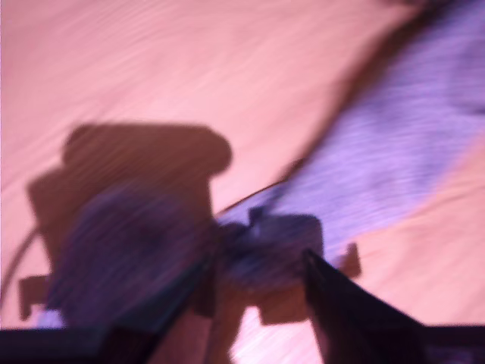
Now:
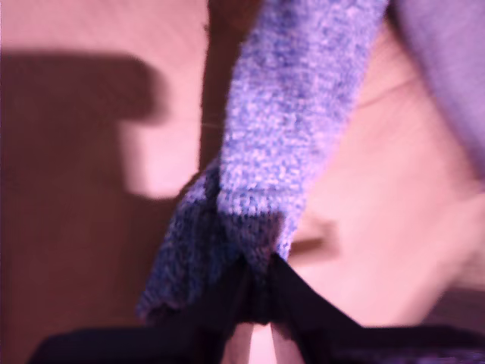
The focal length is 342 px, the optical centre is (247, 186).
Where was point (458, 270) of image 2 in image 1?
out of view
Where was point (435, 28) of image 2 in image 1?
out of view
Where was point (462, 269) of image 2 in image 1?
out of view
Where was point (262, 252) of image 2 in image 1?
moved
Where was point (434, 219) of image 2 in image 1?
out of view
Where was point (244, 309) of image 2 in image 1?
on the gripper
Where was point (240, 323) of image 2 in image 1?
on the gripper
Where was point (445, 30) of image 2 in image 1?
out of view
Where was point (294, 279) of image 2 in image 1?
on the gripper
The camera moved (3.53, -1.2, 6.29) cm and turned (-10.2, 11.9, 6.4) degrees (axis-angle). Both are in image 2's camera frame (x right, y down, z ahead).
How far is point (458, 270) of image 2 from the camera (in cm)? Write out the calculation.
In image 1: out of view, so can't triangulate
Estimated depth ≈ 19.4 cm
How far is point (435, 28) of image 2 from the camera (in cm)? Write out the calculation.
In image 1: out of view, so can't triangulate
Estimated depth ≈ 17.5 cm
